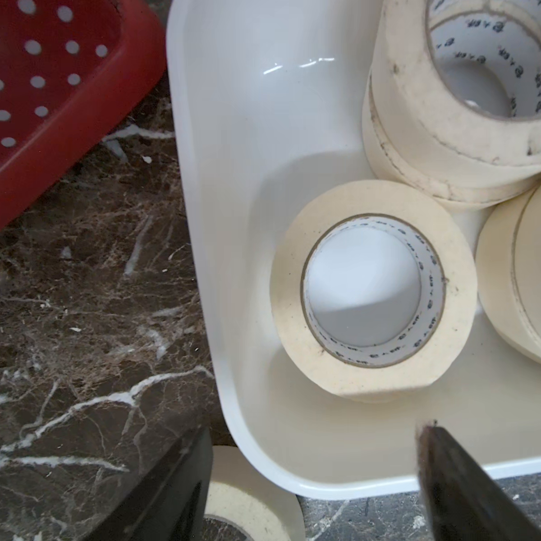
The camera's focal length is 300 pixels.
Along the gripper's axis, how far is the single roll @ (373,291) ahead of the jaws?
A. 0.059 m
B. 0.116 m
B
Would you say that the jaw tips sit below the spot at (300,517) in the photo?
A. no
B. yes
A
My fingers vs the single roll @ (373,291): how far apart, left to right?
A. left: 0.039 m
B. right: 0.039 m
B
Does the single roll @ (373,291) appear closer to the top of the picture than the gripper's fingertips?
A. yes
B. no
A
